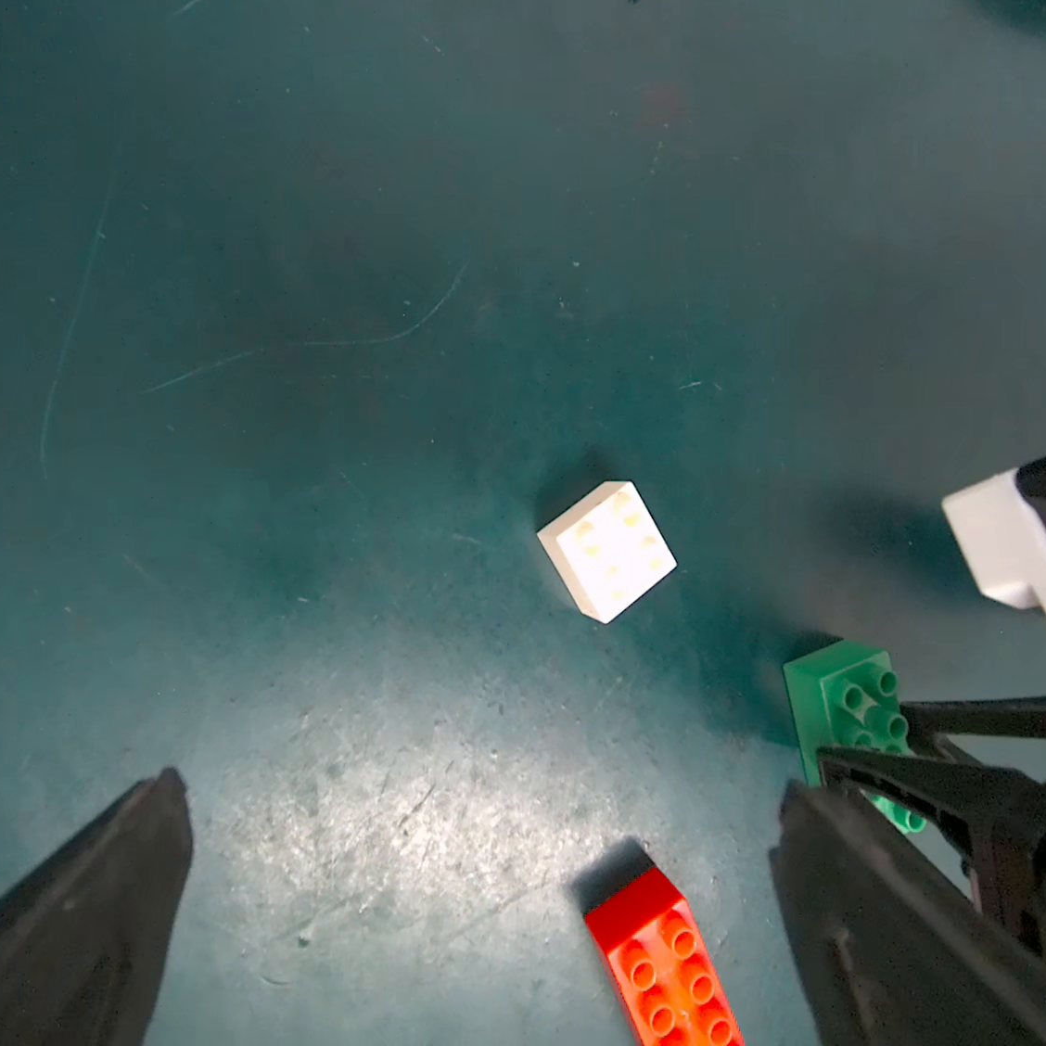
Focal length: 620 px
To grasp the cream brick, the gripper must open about 0.035 m.
